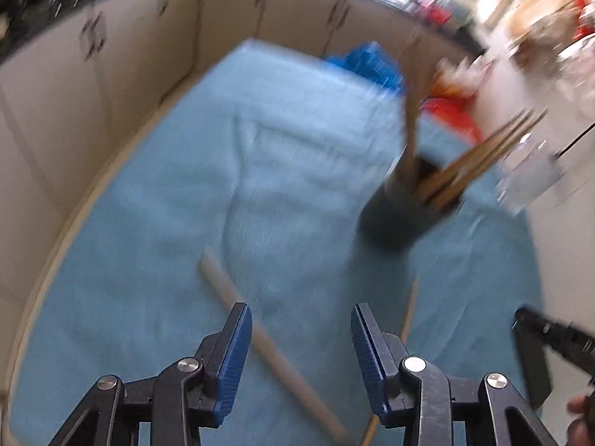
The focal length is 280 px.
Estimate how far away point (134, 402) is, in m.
0.06
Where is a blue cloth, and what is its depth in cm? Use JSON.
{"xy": [262, 168], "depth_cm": 32.5}
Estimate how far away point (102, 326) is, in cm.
19.4
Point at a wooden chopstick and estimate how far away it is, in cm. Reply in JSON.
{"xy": [454, 191], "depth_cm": 26.0}
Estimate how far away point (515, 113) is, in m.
0.72
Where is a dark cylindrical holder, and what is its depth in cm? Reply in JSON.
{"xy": [392, 220], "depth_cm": 27.9}
